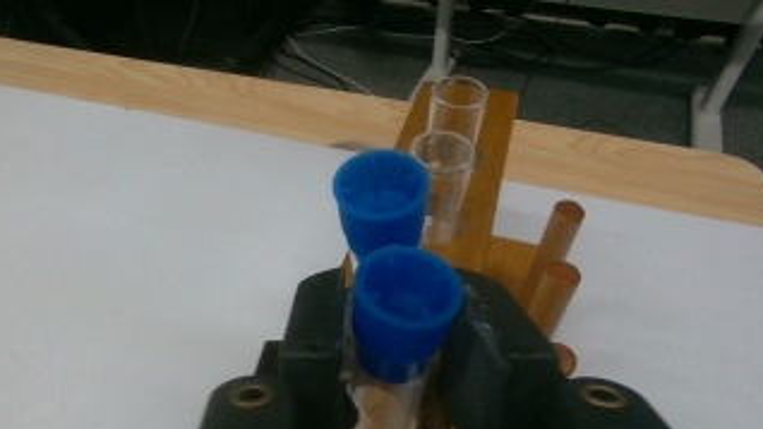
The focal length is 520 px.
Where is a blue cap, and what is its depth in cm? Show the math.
Position in the image: (382, 180)
Opposite edges: (340, 209), (429, 189)
Size in the image = sqrt((429 - 340)^2 + (209 - 189)^2) = 91 px
Real size: about 1.3 cm
Depth = focal length * real size / size in the image = 520 * 1.3 / 91 = 7.4 cm
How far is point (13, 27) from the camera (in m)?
1.319
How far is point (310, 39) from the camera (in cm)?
179.8
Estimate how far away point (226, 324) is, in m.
0.228
